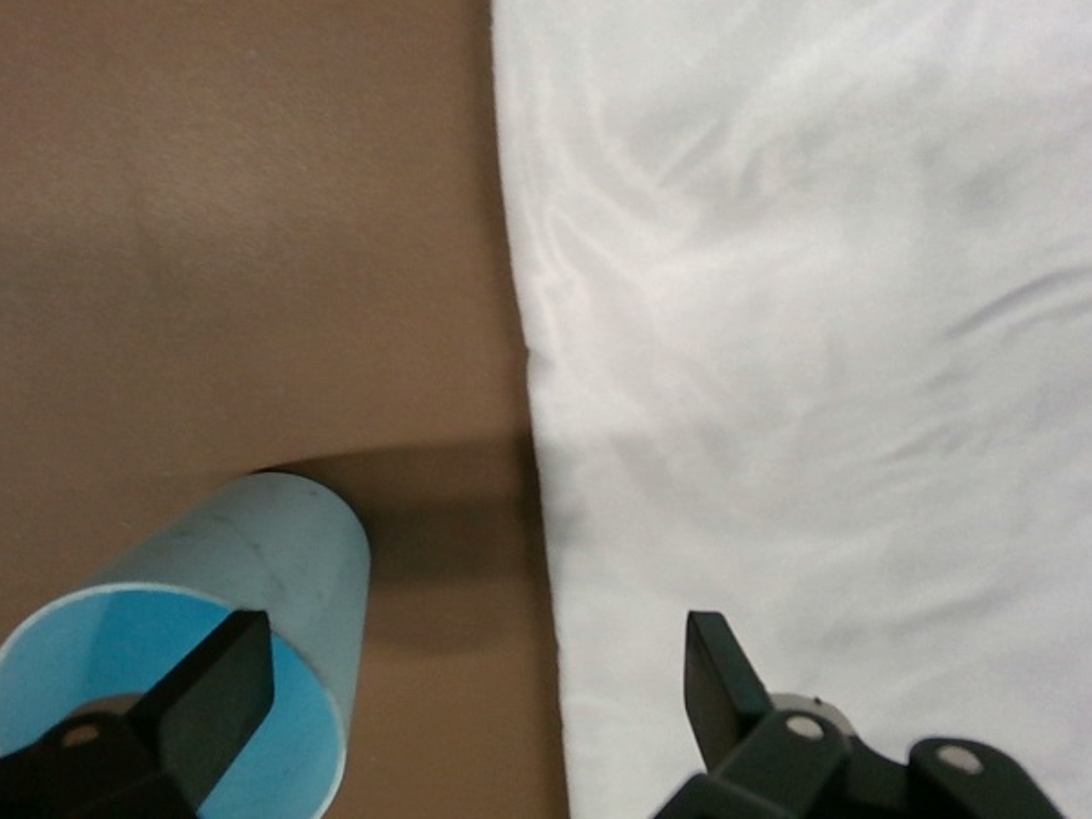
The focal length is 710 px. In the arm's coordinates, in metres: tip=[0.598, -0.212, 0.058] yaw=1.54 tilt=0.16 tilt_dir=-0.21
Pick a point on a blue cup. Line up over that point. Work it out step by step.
Blue cup: at (132, 639)
Spot straight below the gripper: (496, 535)
Gap right in the image: about -0.099 m
Gap up in the image: about -0.012 m
Image right, in the arm's axes = (cos(yaw), sin(yaw)) = (cos(1.54), sin(1.54)) = (0.031, 1.000)
Image up, in the arm's axes = (-sin(yaw), cos(yaw)) = (-1.000, 0.031)
Move = gap right * image right + gap up * image up = -0.099 * (0.031, 1.000) + (-0.012) * (-1.000, 0.031) = (0.009, -0.099) m
Goal = tip + move = (0.598, -0.212) + (0.009, -0.099) = (0.607, -0.311) m
Distance to move = sqrt(0.009^2 + (-0.099)^2) = 0.099 m
Lined up to begin with (within 0.02 m)? 0.099 >= 0.02, so no
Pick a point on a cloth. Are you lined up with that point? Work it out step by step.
Cloth: at (810, 309)
Spot straight below the gripper: (496, 535)
Gap right in the image: about 0.091 m
Gap up in the image: about 0.072 m
Image right, in the arm's axes = (cos(yaw), sin(yaw)) = (cos(1.54), sin(1.54)) = (0.031, 1.000)
Image up, in the arm's axes = (-sin(yaw), cos(yaw)) = (-1.000, 0.031)
Move = gap right * image right + gap up * image up = 0.091 * (0.031, 1.000) + 0.072 * (-1.000, 0.031) = (-0.069, 0.093) m
Goal = tip + move = (0.598, -0.212) + (-0.069, 0.093) = (0.529, -0.119) m
Distance to move = sqrt((-0.069)^2 + 0.093^2) = 0.116 m
Lined up (within 0.02 m)? 0.116 >= 0.02, so no
